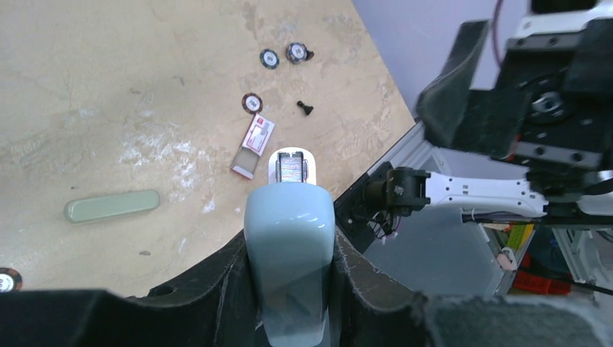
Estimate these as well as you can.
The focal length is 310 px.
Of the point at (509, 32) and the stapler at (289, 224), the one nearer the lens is the stapler at (289, 224).
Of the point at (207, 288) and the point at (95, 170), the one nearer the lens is the point at (207, 288).
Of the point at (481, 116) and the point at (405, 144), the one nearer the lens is the point at (481, 116).
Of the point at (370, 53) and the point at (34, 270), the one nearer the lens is the point at (34, 270).
